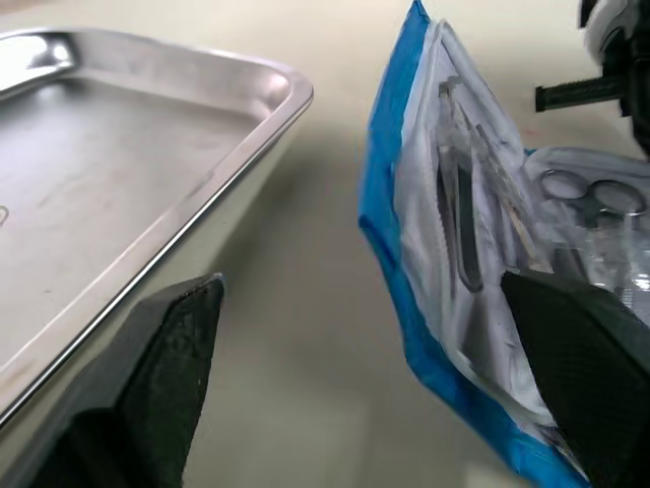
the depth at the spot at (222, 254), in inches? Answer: 6.3 in
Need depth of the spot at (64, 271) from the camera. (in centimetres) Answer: 14.6 cm
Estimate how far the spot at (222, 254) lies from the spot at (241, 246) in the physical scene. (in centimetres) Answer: 0.8 cm
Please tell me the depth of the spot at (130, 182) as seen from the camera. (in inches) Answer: 7.4 in
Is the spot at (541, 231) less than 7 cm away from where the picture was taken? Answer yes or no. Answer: No
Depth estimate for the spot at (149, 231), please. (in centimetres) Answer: 12.8 cm
